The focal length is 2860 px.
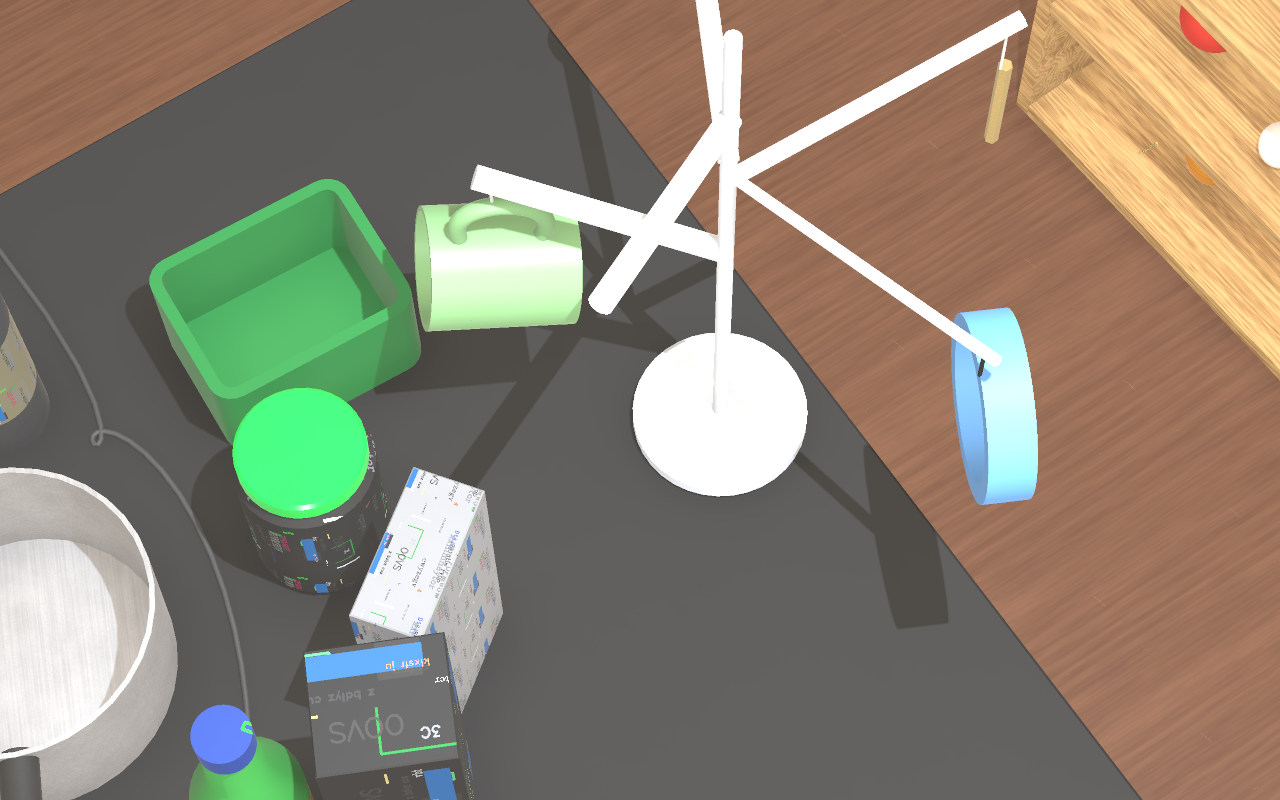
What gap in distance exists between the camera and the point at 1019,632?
2642 millimetres

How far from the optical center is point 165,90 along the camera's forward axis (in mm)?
2898

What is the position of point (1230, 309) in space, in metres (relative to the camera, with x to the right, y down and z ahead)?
(0.570, -0.087, 2.762)

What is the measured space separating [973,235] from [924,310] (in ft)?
4.834

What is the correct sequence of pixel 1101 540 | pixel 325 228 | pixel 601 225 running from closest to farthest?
pixel 601 225
pixel 325 228
pixel 1101 540

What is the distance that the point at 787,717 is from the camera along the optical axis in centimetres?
162.6

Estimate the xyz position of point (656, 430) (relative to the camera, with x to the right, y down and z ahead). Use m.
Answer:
(0.010, 0.018, 1.687)

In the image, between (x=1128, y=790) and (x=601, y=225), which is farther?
(x=1128, y=790)

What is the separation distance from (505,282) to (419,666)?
23.0cm

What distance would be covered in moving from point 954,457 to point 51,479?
50.67 inches

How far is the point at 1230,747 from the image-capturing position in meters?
2.593

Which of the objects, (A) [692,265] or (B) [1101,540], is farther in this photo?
(B) [1101,540]

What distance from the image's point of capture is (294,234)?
1716 millimetres

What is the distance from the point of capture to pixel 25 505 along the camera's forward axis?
5.352ft

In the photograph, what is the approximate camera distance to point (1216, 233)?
9.178ft

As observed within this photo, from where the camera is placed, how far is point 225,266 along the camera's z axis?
1.702 m

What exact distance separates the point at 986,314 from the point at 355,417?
1.228ft
